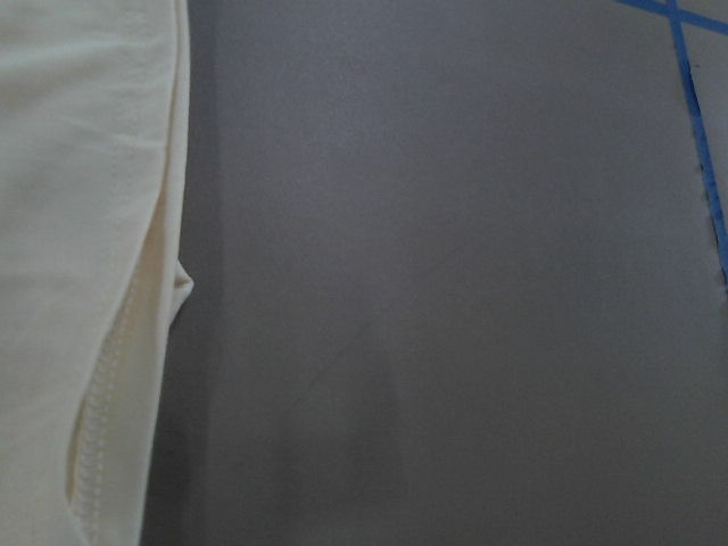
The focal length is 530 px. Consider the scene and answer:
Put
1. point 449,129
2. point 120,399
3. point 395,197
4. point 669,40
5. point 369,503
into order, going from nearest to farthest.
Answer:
point 120,399
point 369,503
point 395,197
point 449,129
point 669,40

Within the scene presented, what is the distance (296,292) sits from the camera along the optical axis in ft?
0.684

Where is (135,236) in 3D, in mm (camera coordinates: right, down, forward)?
(-83, -13, 190)

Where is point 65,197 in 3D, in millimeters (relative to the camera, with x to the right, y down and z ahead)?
(-106, -26, 186)

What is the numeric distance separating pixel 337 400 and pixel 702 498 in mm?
191

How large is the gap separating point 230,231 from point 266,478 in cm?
9.3

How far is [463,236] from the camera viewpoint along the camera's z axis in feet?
0.799

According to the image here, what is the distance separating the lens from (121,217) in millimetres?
190

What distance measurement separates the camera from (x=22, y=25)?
0.648 feet

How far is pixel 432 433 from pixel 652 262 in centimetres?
15.9

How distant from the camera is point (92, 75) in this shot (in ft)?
0.662

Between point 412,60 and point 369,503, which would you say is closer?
point 369,503

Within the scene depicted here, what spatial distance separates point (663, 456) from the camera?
25.1 centimetres

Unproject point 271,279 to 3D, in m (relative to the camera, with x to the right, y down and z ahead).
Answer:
(-0.037, 0.003, 0.206)

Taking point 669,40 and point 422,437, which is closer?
point 422,437

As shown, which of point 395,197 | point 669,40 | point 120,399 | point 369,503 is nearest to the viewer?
point 120,399

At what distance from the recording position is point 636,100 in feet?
1.013

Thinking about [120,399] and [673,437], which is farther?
[673,437]

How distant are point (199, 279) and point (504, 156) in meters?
0.160

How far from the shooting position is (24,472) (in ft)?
0.529

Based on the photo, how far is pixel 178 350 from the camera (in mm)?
188

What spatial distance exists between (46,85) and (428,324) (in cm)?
17.5

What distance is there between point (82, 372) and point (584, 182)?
9.73 inches
